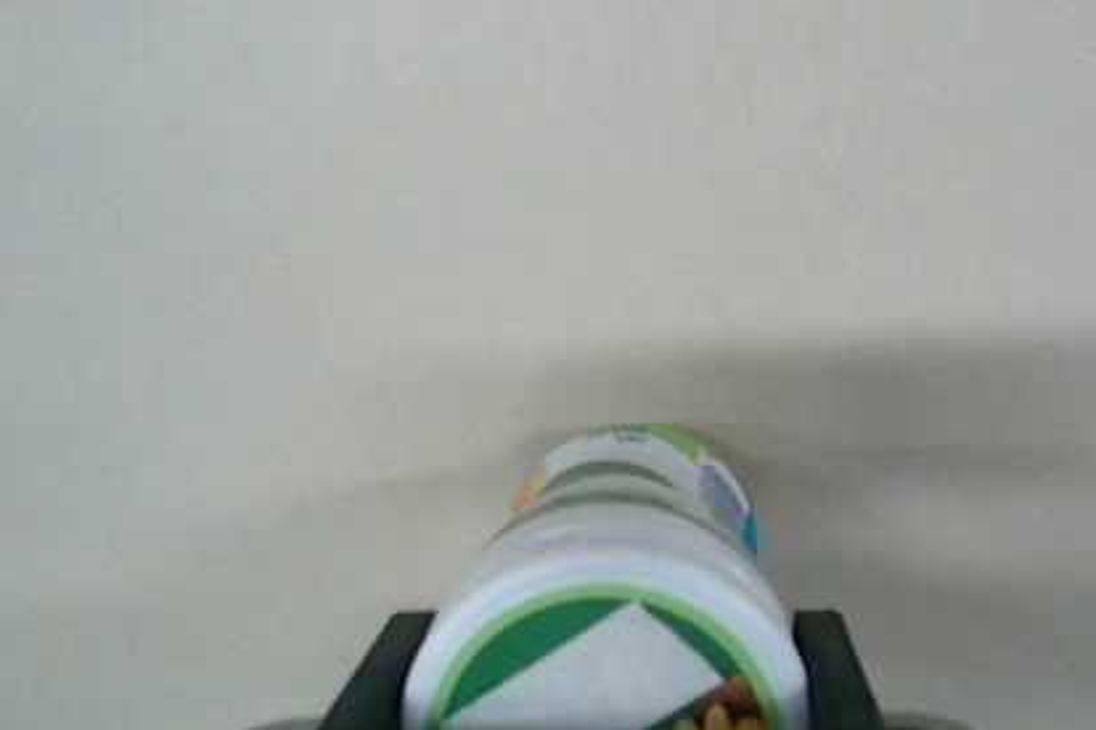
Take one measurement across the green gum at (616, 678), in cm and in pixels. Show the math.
True span: about 5.0 cm
Endpoints: (406, 678), (806, 678)
Span in the image = 806 - 406 = 400 px
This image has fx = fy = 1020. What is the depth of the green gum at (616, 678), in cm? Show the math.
Distance from the camera = focal length * true span / span in the image = 1020 * 5.0 / 400 = 12.8 cm
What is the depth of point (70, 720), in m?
0.230
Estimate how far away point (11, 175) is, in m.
0.218
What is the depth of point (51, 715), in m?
0.229
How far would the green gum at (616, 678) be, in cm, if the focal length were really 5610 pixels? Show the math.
Distance from the camera = focal length * true span / span in the image = 5610 * 5.0 / 400 = 70.1 cm
